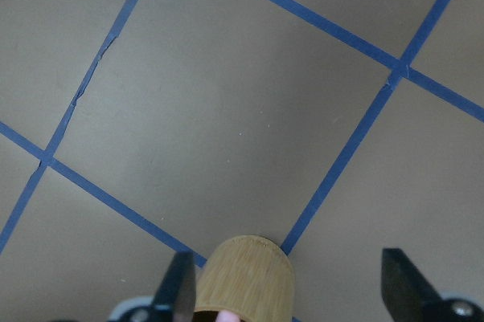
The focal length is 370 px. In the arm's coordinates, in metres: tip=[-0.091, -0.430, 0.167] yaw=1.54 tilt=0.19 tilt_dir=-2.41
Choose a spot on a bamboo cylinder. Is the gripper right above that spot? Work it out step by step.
Bamboo cylinder: at (247, 278)
Spot straight below the gripper: (299, 199)
Gap right in the image ≈ -0.033 m
Gap up in the image ≈ -0.040 m
Image right, in the arm's axes = (cos(yaw), sin(yaw)) = (cos(1.54), sin(1.54)) = (0.031, 1.000)
Image up, in the arm's axes = (-sin(yaw), cos(yaw)) = (-1.000, 0.031)
Move = gap right * image right + gap up * image up = -0.033 * (0.031, 1.000) + (-0.040) * (-1.000, 0.031) = (0.039, -0.034) m
New position = tip + move = (-0.091, -0.430) + (0.039, -0.034) = (-0.052, -0.464) m
Distance to move = sqrt(0.039^2 + (-0.034)^2) = 0.052 m
Lined up (within 0.02 m)? 0.052 >= 0.02, so no
